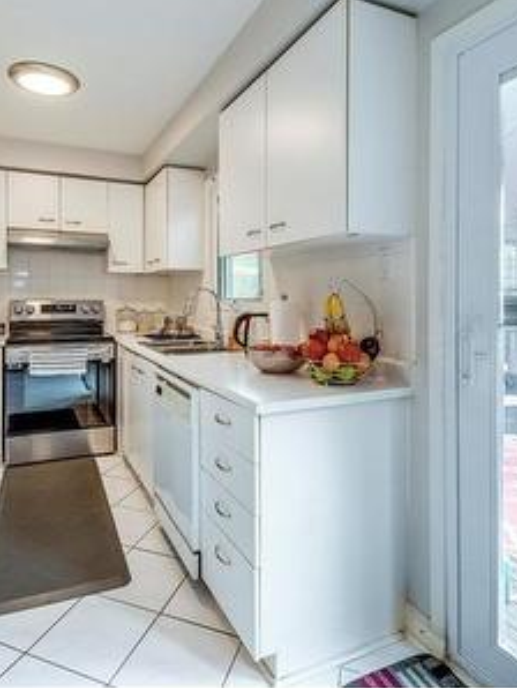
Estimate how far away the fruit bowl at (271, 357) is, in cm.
174.1
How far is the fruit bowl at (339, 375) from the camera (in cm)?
148.9
